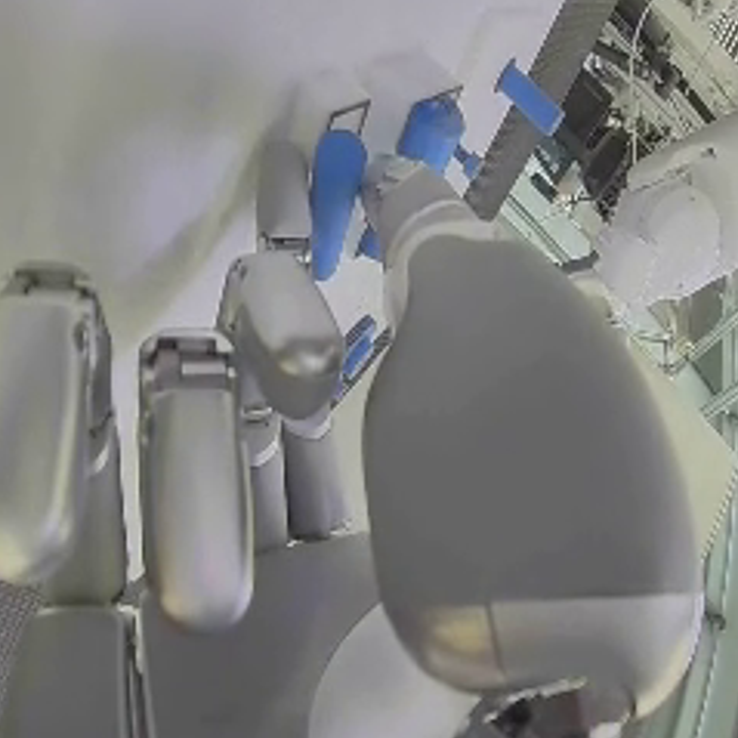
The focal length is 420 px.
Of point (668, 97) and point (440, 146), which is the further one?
point (668, 97)

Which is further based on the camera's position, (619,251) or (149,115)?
(619,251)

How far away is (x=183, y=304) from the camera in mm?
130

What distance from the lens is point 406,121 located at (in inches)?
5.23

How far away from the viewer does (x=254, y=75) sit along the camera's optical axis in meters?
0.091

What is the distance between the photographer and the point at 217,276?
136 millimetres

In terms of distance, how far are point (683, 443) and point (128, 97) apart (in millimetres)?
1615

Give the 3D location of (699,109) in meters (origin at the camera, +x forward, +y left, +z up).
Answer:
(0.553, -0.609, 0.350)

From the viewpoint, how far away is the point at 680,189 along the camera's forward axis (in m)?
0.295

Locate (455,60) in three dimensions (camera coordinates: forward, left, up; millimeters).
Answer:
(171, -42, 115)

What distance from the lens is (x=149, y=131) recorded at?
0.078 m

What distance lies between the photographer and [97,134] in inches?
2.68

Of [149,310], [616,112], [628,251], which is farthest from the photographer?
[616,112]

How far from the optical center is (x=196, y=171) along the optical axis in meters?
0.098

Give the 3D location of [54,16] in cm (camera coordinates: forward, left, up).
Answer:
(4.6, 5.3, 4.5)

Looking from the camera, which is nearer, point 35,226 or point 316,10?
point 35,226

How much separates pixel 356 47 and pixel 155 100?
68 mm

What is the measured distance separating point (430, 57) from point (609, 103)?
174.0cm

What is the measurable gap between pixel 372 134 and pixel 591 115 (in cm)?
177.1

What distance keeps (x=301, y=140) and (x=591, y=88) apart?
6.015 feet

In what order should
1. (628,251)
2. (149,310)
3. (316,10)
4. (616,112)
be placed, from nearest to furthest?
1. (316,10)
2. (149,310)
3. (628,251)
4. (616,112)

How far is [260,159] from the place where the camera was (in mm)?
115
